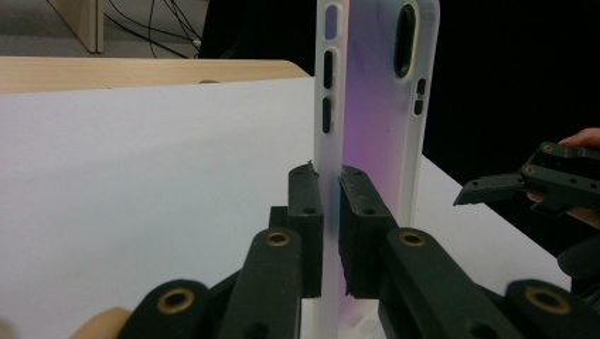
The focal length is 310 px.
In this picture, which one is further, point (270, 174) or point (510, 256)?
point (510, 256)

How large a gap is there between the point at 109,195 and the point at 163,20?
193.2 centimetres

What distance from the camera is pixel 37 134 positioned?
25.3 cm

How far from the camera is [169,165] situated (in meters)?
0.288

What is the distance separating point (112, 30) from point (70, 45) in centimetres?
28.4

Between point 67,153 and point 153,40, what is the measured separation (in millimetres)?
1783

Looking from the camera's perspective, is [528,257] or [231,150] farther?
[528,257]

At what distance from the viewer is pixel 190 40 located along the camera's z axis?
1.885 m

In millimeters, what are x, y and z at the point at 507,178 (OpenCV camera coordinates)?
(139, 6, 205)

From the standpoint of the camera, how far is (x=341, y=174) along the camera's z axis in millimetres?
112

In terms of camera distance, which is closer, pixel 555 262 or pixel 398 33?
pixel 398 33

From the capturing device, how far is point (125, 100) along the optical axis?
32.8 centimetres

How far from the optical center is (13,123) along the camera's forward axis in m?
0.251

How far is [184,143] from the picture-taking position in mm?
318

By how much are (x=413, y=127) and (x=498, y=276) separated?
0.302 m

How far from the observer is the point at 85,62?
38.2cm

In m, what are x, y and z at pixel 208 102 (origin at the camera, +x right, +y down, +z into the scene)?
(-0.116, -0.086, 0.390)
